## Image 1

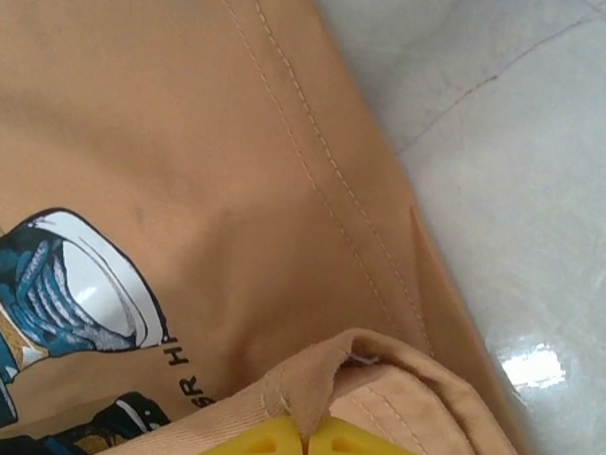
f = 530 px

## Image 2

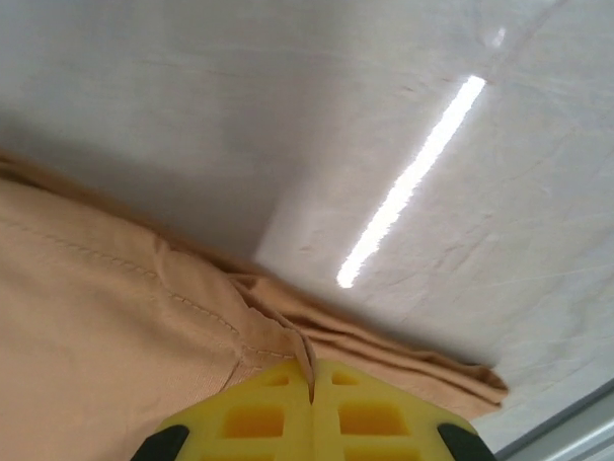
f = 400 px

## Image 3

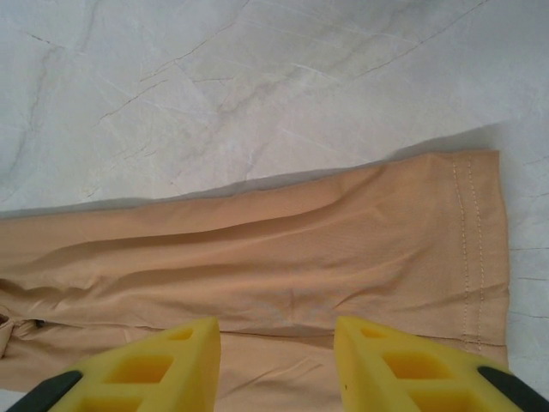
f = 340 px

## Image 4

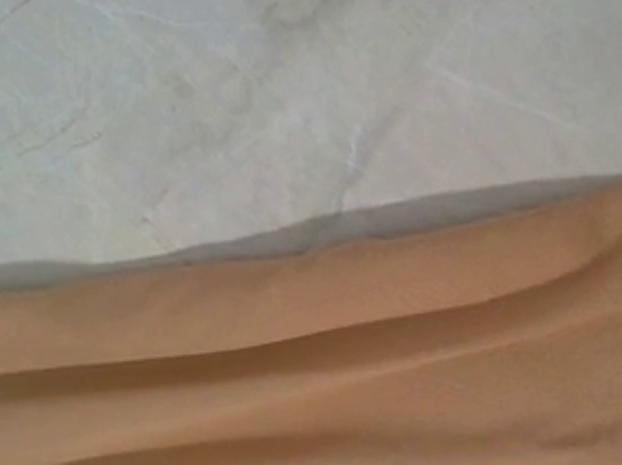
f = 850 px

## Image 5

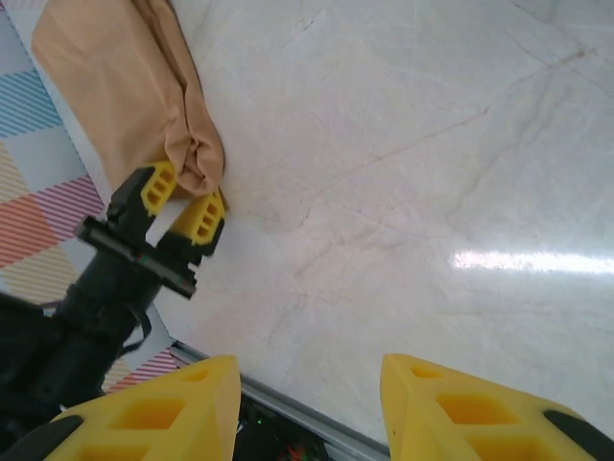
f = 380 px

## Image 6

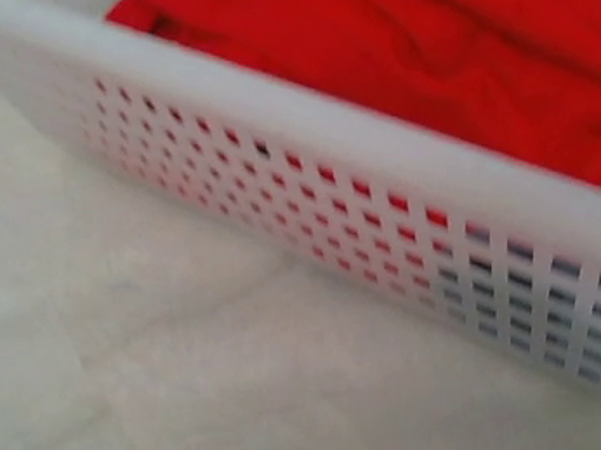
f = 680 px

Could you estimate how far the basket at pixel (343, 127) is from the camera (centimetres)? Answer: About 14.1 centimeters.
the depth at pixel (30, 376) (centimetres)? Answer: About 23.5 centimeters.
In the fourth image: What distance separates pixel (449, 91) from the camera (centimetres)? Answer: About 17.6 centimeters.
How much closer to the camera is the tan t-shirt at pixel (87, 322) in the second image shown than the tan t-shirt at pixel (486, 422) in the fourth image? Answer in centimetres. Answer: 5.9 centimeters.
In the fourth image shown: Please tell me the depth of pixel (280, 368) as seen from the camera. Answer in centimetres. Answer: About 21.0 centimeters.
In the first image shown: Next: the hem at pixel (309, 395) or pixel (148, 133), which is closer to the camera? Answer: The hem at pixel (309, 395).
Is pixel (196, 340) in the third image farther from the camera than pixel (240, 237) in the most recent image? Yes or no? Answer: No.
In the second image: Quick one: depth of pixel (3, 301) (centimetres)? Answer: About 12.3 centimeters.
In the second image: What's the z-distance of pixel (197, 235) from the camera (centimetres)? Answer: About 11.8 centimeters.
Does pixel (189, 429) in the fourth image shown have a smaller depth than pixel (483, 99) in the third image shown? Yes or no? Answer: No.
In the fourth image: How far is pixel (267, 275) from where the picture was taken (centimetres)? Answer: About 20.4 centimeters.
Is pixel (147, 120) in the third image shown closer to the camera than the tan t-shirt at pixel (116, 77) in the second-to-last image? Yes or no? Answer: Yes.
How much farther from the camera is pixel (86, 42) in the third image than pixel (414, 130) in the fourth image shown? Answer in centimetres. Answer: 3.9 centimeters.
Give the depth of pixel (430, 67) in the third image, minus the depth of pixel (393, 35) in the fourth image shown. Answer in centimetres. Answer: -2.6 centimeters.
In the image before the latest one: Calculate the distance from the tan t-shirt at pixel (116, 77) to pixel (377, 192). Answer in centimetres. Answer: About 24.0 centimeters.
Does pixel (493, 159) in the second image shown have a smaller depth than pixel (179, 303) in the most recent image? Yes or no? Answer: Yes.
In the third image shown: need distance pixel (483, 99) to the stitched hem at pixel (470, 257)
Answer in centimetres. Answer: About 7.7 centimeters.
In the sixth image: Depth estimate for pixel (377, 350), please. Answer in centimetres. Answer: About 22.3 centimeters.
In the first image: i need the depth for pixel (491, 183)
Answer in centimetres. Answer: About 12.3 centimeters.
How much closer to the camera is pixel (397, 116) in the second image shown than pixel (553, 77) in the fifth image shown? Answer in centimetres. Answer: 4.0 centimeters.
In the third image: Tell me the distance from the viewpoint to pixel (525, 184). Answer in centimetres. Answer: About 15.2 centimeters.
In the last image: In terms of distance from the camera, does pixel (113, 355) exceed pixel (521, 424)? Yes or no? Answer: Yes.
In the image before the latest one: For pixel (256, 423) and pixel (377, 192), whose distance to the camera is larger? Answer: Pixel (256, 423).
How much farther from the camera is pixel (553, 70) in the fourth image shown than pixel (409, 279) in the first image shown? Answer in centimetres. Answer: 3.1 centimeters.
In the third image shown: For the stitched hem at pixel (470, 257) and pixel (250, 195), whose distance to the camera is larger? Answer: Pixel (250, 195).
